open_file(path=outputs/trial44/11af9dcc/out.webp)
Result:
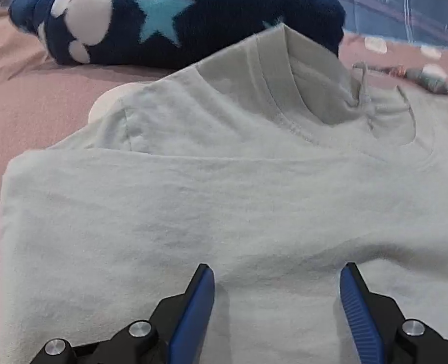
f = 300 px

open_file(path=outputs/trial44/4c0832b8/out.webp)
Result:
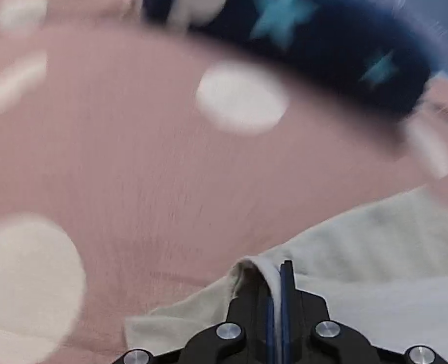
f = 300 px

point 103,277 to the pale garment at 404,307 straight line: 14.8 centimetres.
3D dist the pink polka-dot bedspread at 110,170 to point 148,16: 20.4 centimetres.
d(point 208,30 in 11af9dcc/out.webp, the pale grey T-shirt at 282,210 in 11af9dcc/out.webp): 14.4 centimetres.
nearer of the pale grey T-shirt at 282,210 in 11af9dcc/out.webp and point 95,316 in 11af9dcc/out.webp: Point 95,316 in 11af9dcc/out.webp.
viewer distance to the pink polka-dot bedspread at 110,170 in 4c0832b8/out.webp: 15.0 centimetres.
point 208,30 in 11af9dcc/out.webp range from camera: 20.1 centimetres.
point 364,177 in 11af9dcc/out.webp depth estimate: 16.0 centimetres.
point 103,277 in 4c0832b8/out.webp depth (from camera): 11.5 centimetres.
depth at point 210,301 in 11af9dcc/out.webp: 10.1 centimetres.
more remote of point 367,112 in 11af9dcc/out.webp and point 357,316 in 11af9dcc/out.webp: Point 367,112 in 11af9dcc/out.webp.
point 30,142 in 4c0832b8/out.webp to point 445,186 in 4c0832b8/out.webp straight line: 31.7 centimetres.
